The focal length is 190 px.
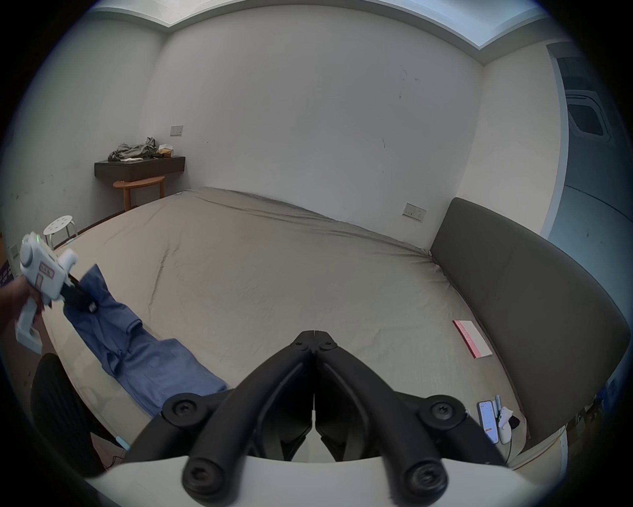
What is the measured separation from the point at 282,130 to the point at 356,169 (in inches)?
23.80

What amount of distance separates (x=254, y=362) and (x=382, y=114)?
1492 millimetres

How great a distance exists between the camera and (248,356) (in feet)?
1.178

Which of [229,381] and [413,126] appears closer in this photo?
[229,381]

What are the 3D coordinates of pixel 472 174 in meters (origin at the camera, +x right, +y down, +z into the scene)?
(1.131, -0.574, 0.970)

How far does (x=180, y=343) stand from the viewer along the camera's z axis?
318 millimetres

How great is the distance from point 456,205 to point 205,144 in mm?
2044

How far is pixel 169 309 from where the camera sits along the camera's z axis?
0.380 meters

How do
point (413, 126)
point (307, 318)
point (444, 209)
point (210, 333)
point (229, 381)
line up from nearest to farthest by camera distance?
point (229, 381) < point (210, 333) < point (307, 318) < point (413, 126) < point (444, 209)

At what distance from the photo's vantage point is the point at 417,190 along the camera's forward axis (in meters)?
1.207

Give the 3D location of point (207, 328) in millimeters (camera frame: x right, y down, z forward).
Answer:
(-266, 181, 382)

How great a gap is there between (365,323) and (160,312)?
59.0cm

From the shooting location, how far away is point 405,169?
45.56 inches

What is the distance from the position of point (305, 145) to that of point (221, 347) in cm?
128.7

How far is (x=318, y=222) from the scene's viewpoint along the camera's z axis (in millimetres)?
1225

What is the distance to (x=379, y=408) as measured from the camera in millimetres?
45

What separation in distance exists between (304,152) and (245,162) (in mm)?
468

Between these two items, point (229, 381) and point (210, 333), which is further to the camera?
point (210, 333)

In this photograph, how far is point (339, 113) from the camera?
3.448 feet

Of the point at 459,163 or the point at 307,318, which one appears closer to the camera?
the point at 307,318

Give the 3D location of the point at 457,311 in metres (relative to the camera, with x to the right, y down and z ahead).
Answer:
(0.686, 0.279, 0.714)

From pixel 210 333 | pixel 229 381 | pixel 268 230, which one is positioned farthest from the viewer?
pixel 268 230

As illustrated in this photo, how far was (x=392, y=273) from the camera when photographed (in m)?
0.881
